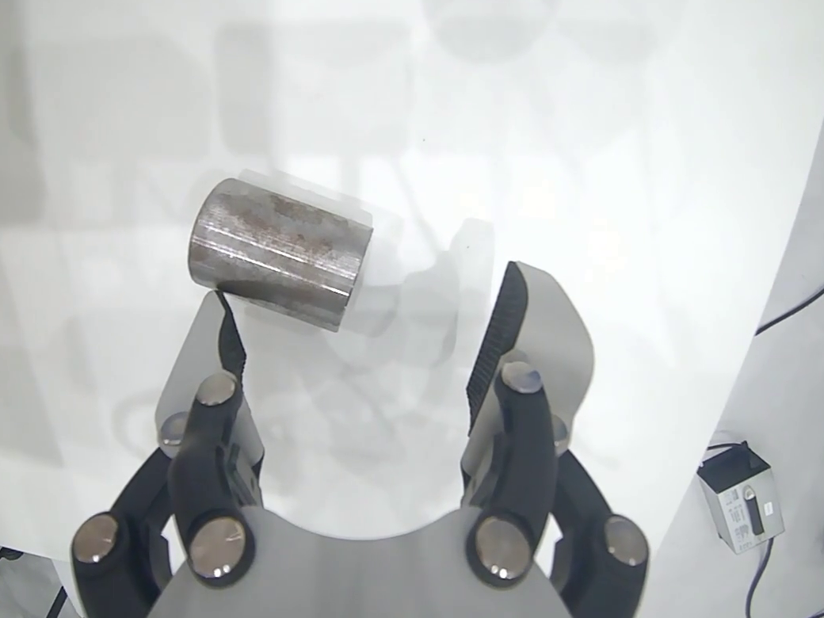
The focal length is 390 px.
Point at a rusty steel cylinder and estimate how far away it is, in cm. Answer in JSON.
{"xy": [278, 257], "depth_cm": 11.7}
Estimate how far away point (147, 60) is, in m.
0.130
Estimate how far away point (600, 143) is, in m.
0.128
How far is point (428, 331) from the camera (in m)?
0.153
